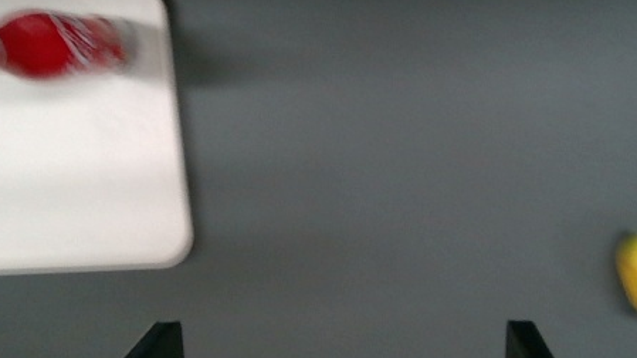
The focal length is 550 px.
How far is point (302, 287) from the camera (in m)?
0.533
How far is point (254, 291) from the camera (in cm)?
53.3
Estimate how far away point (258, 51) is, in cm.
49.5
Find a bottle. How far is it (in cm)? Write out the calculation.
Location: (40, 44)
Edge pixels: (28, 12), (28, 77)
Size in pixels = 77 - 12 = 65 px
True size ≈ 4.5 cm
Depth = focal length × true size / size in pixels = 550 × 4.5 / 65 = 38.1 cm
